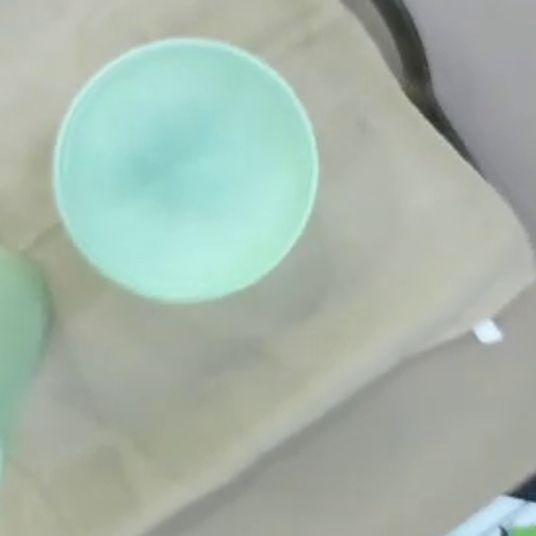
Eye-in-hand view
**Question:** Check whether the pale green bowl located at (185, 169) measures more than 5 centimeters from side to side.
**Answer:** yes

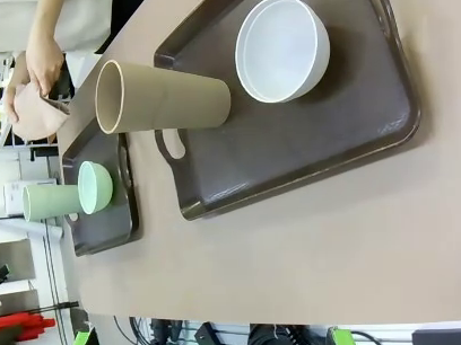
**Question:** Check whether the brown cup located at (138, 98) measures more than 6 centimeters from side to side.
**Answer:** yes

